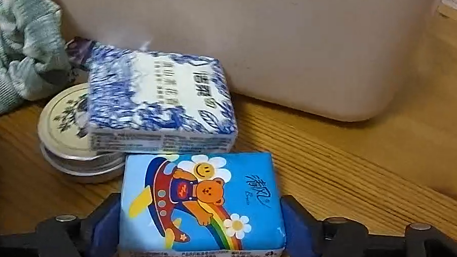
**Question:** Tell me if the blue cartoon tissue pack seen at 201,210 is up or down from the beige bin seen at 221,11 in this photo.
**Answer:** Down.

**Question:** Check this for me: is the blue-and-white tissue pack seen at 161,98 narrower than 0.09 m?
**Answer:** Yes.

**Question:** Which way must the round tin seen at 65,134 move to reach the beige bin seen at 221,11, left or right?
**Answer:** Right.

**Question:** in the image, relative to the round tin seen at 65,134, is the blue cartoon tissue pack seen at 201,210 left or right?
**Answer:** Right.

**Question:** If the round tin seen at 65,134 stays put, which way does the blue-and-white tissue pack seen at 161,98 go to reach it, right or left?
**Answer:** Left.

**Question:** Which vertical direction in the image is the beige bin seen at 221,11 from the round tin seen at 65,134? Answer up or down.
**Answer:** Up.

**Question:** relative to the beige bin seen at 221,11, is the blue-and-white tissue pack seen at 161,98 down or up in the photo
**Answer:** Down.

